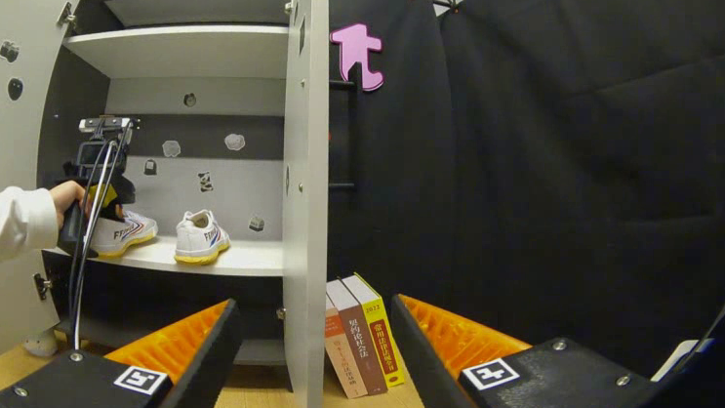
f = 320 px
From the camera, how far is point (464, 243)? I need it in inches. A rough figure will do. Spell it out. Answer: Forty-one inches
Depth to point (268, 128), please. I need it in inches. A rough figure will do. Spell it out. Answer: Thirty inches
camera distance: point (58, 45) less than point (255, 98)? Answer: Yes
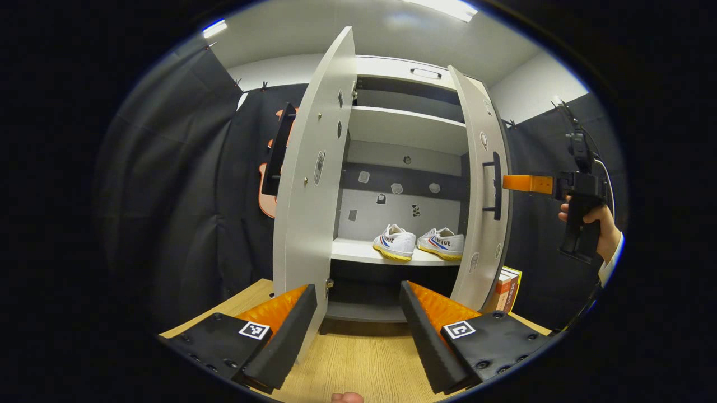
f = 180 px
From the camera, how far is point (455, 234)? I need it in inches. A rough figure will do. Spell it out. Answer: Twenty-five inches
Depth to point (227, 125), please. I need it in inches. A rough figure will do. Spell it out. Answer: Twenty-eight inches
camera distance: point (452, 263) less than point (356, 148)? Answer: Yes
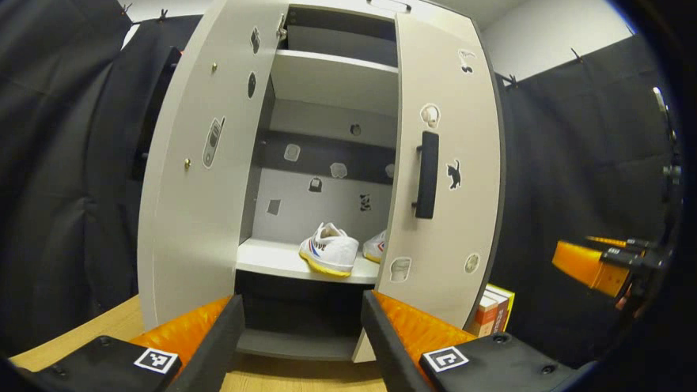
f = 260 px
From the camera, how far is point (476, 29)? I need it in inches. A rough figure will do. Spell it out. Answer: Eighteen inches
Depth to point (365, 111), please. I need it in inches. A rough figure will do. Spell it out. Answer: Twenty-seven inches
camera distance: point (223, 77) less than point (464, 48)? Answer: Yes
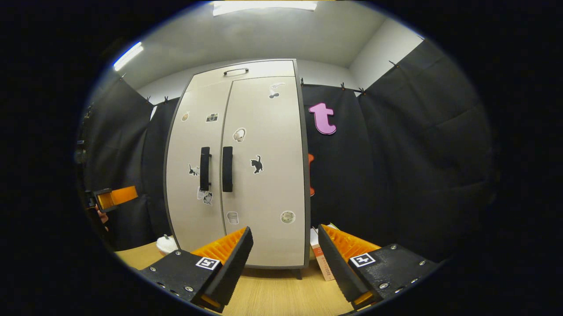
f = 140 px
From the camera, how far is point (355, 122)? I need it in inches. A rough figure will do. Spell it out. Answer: Thirty-seven inches
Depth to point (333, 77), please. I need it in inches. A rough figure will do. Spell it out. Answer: Sixty-one inches
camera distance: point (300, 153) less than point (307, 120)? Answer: Yes
